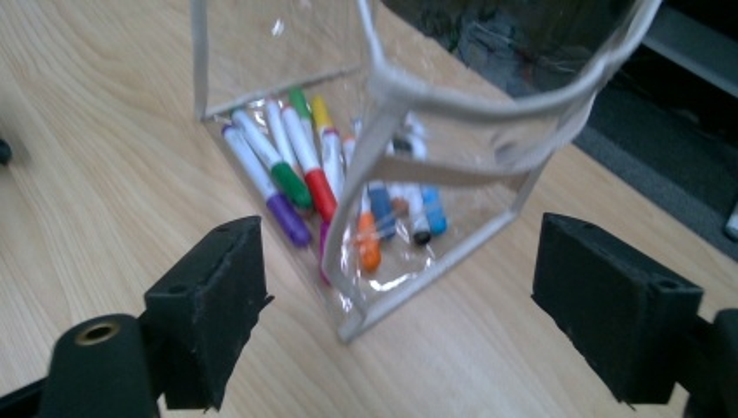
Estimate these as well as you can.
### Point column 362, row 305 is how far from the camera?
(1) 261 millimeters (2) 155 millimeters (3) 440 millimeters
1

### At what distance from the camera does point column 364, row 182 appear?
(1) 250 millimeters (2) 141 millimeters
2

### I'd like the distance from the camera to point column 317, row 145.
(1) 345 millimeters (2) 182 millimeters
1

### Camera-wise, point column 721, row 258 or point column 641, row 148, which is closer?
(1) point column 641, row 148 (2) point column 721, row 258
2

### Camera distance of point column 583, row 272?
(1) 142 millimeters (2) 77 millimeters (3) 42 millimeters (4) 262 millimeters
2

